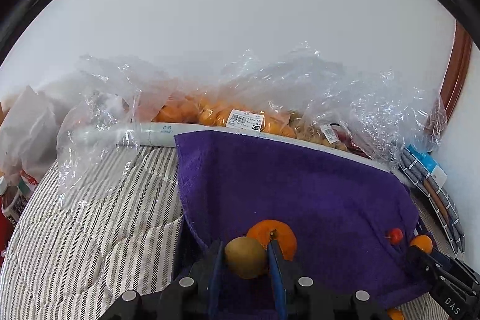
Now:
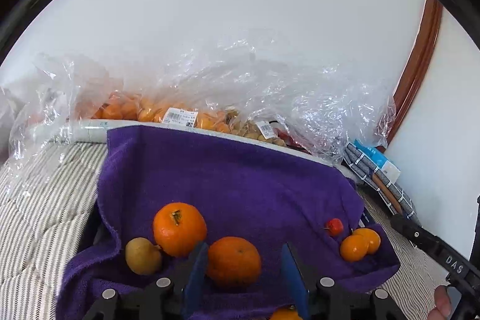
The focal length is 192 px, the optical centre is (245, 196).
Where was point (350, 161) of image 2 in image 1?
[404, 165]
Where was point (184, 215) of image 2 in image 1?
[280, 232]
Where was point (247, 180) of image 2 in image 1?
[319, 188]
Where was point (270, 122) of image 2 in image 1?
[331, 125]
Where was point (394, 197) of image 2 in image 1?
[442, 204]
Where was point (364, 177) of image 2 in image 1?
[416, 182]
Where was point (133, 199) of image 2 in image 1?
[214, 210]
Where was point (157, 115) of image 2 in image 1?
[220, 117]
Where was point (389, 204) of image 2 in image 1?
[437, 211]
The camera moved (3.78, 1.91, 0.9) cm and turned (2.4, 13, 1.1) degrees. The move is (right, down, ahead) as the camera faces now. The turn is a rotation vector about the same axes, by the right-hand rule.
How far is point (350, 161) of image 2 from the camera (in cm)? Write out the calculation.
In image 1: (404, 165)
Lens distortion: too large to triangulate
Estimated depth ~ 37.1 cm
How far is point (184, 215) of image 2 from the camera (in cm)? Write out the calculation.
In image 1: (280, 232)
Lens distortion: small
With the camera's turn undone = (280, 232) rotated by (-2.4, -13, -1.1) degrees = (237, 240)
Disparity in x = 237 - 184 = 53 px
Pixels from centre = 237 - 245 = -8 px
Depth = (focal length * move right - pixels from centre * move ahead) / disparity = (192 * 3.78 - (-8) * 0.9) / 53 = (725.76 - (-7.2)) / 53 = 732.96 / 53 = 13.8 cm
